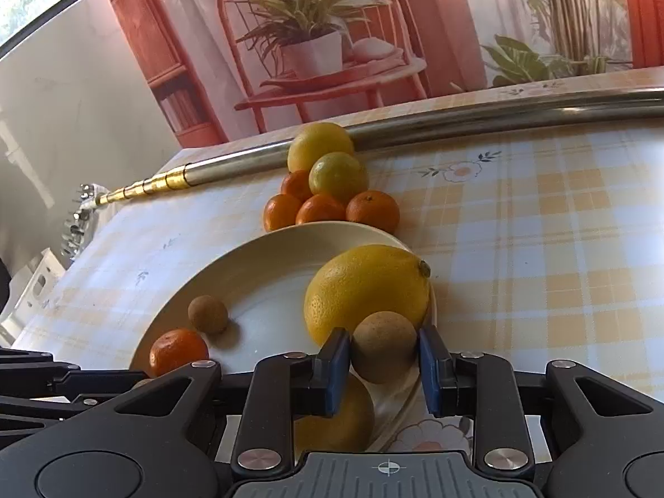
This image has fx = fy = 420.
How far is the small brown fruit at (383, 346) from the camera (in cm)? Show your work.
True span: about 2.4 cm
Opposite edges: (383, 311), (383, 383)
Apparent span = 383 - 311 = 72 px
Distance = focal length * true span / apparent span = 420 * 2.4 / 72 = 14.0 cm
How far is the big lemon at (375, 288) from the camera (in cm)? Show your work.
True span: about 5.9 cm
Opposite edges: (304, 302), (428, 279)
Apparent span = sqrt((428 - 304)^2 + (302 - 279)^2) = 126 px
Distance = focal length * true span / apparent span = 420 * 5.9 / 126 = 19.7 cm
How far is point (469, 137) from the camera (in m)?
0.37
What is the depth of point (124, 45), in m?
1.03
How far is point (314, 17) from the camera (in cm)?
73.7
